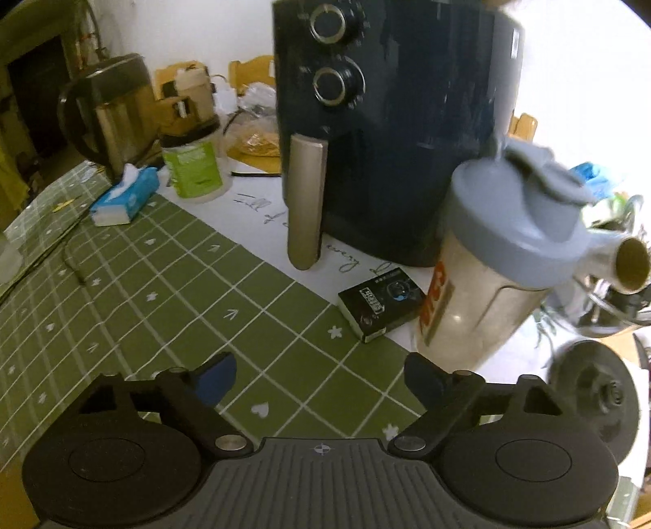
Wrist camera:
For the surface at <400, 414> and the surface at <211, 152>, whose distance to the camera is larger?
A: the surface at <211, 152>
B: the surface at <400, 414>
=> A: the surface at <211, 152>
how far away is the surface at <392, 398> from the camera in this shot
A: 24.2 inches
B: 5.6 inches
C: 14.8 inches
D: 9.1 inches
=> D: 9.1 inches
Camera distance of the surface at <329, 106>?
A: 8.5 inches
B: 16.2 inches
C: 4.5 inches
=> A: 8.5 inches
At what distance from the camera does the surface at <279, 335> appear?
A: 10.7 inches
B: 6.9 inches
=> A: 10.7 inches
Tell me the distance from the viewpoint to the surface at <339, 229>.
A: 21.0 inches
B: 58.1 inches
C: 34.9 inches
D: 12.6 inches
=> D: 12.6 inches
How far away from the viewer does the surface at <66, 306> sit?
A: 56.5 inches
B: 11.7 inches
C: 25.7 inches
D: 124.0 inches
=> B: 11.7 inches
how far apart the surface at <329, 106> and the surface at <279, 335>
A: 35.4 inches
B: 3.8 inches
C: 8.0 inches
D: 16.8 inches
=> C: 8.0 inches
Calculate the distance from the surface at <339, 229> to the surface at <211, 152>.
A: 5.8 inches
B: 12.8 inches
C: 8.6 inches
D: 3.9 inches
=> C: 8.6 inches
